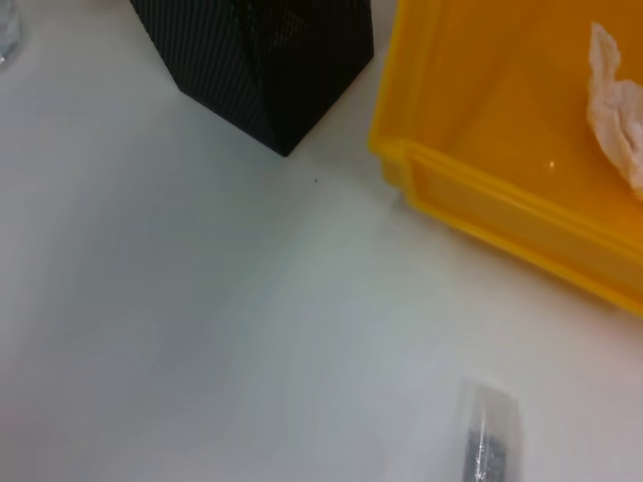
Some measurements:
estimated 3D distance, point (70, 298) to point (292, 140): 12.1 cm
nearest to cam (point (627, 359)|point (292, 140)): point (627, 359)
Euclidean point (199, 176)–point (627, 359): 19.7 cm
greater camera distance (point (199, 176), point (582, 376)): point (199, 176)
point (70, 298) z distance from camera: 27.0 cm
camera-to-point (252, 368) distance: 24.7 cm
